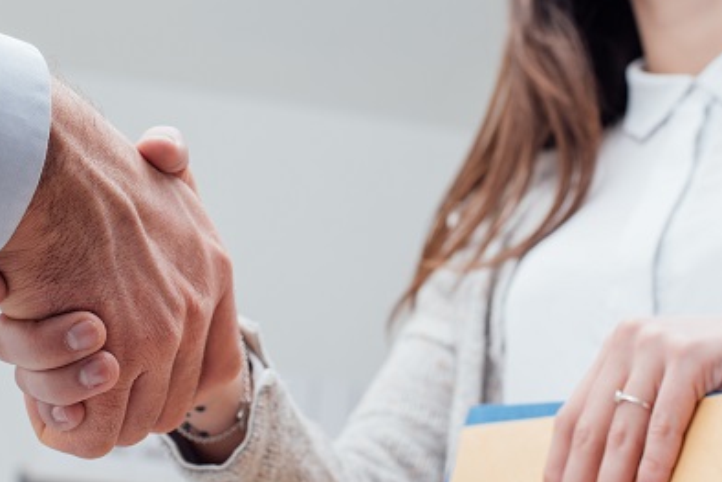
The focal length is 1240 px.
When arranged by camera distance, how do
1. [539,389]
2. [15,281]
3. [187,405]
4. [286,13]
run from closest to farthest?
[15,281], [187,405], [539,389], [286,13]

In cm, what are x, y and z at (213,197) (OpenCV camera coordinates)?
(-40, -12, 339)

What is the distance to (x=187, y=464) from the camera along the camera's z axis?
2.70ft

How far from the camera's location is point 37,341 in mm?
618

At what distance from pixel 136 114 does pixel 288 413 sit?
2.67m

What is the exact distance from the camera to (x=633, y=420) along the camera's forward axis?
64 cm

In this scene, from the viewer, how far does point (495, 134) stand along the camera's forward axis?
46.9 inches

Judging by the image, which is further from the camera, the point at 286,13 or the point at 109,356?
the point at 286,13

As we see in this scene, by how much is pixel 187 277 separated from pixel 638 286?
370 millimetres

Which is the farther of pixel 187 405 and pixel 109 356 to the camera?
pixel 187 405

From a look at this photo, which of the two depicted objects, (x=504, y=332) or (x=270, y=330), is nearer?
(x=504, y=332)

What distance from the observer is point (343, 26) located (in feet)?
10.2

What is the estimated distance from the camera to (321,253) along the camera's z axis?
3.37 m

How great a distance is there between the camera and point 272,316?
10.8 feet

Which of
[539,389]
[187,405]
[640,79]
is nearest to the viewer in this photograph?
[187,405]

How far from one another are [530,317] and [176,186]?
373 mm

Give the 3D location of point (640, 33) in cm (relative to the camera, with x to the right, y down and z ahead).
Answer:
(28, -21, 126)

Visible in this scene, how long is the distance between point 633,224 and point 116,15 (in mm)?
2388

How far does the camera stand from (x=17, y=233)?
57cm

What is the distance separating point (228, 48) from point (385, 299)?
79 cm

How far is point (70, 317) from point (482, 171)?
2.09 ft

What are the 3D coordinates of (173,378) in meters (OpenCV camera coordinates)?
(-0.11, 0.08, 0.72)

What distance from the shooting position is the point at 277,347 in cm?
323
